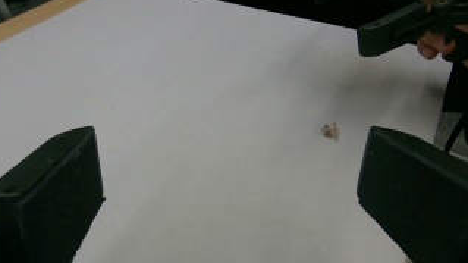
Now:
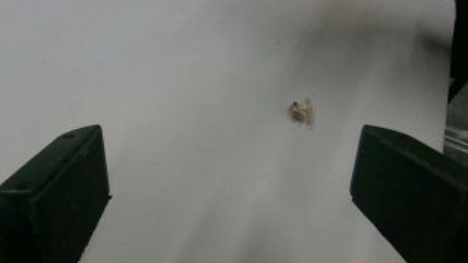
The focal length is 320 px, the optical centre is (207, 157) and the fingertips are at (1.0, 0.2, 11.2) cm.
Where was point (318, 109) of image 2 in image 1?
[343, 131]
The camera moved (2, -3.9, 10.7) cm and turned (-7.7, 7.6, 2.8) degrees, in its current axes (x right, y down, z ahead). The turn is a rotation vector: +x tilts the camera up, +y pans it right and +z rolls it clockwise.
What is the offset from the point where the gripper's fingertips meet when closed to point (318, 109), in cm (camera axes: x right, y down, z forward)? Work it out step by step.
Match in image 1: (343, 131)
Lens distortion: small
With the camera's turn undone = (343, 131) rotated by (7.7, -7.6, -2.8) degrees = (295, 84)
Disparity in y = 84 - 109 = -25 px
Pixels from centre = 84 - 157 = -73 px
Depth = (focal length * move down - pixels from centre * move ahead) / disparity = (320 * (-3.9) - (-73) * 10.7) / (-25) = (-1248 - (-781.1)) / (-25) = -466.9 / (-25) = 18.7 cm
Right of the camera = (x - centre x) * depth / focal length = (318 - 207) * 18.7 / 320 = 6.5 cm
Down from the camera = (y - centre y) * depth / focal length = (109 - 157) * 18.7 / 320 = -2.8 cm
From the fingertips = (right, down, depth) - fingertips = (6.5, -2.8, 18.7) - (1.0, 0.2, 11.2) = (5.5, -3.0, 7.5) cm
Between the fingers? no
